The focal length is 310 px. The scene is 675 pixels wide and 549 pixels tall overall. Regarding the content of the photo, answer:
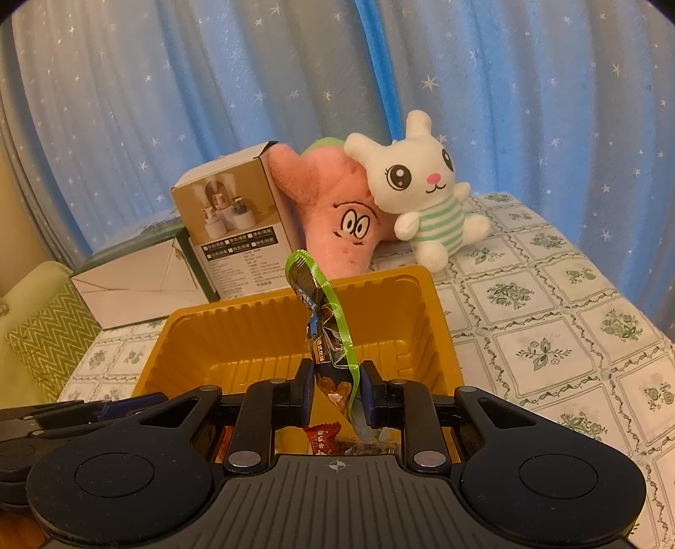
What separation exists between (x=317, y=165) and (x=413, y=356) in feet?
0.85

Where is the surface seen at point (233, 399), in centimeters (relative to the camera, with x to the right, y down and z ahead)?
(-3.2, 3.3, 9.0)

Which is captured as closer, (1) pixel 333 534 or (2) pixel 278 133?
(1) pixel 333 534

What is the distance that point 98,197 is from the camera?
2.755 feet

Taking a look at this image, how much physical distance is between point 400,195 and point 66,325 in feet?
3.89

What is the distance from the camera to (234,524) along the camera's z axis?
0.04 m

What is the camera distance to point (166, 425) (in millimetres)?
71

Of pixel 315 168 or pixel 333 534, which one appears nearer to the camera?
pixel 333 534

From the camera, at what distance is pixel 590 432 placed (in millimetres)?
167

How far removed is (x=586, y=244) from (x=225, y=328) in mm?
760

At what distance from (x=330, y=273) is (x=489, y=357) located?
189mm

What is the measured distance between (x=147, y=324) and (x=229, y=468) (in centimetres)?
49.7

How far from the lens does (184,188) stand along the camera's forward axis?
35.7 centimetres

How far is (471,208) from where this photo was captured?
489 millimetres

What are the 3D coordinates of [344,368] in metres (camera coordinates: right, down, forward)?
(0.003, 0.034, 0.140)

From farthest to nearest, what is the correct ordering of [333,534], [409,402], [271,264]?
[271,264], [409,402], [333,534]

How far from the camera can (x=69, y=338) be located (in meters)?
0.83

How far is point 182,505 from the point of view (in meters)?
0.04

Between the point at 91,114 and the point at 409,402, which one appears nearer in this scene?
the point at 409,402

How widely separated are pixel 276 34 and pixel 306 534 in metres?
0.68

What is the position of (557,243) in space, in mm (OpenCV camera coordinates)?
(301, -66, 351)

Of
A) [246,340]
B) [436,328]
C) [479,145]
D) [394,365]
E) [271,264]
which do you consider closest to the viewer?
[436,328]

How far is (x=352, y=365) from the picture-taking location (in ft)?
0.45
